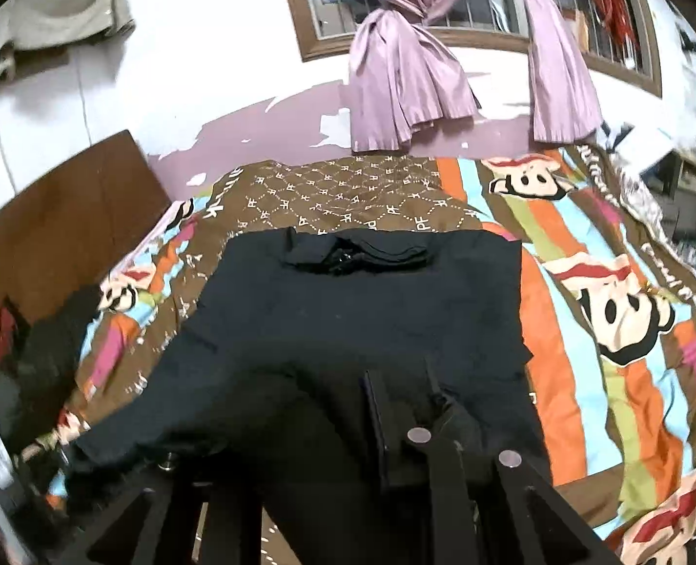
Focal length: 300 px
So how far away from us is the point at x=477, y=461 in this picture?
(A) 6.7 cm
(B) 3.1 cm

(A)

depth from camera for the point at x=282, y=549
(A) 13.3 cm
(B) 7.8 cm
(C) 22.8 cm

(C)

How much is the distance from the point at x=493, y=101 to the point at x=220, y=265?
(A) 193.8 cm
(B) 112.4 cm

(B)

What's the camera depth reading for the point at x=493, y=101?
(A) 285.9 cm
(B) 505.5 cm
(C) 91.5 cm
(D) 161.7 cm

(C)

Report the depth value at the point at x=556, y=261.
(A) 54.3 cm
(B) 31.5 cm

(A)

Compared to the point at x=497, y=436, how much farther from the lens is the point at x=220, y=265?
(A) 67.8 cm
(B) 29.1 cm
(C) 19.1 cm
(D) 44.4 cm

(B)

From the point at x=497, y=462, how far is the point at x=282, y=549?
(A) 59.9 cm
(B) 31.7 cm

(B)

